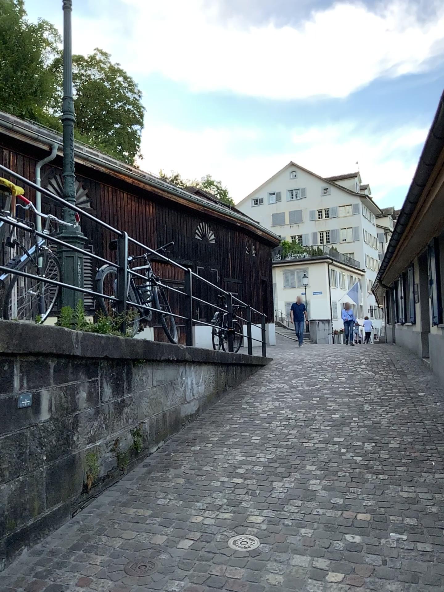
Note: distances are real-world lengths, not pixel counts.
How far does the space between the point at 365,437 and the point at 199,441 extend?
1607mm

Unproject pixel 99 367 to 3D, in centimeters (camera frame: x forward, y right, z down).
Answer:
(376, -93, 60)

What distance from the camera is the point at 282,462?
13.6ft

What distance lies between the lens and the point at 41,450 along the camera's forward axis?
119 inches

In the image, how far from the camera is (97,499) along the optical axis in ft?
11.5

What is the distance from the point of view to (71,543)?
2896mm

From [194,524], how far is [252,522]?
1.19 ft

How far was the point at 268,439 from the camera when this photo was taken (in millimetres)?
4805

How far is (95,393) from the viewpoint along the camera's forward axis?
3.70 metres

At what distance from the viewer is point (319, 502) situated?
3355 millimetres

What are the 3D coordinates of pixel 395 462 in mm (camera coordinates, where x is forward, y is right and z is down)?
(4035, 1428, 1415)

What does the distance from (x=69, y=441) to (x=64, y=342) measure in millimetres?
719

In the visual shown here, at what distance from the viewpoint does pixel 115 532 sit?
9.92ft

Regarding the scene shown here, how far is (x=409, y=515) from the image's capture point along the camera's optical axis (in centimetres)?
312

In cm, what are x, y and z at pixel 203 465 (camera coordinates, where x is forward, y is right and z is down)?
(416, -15, 148)
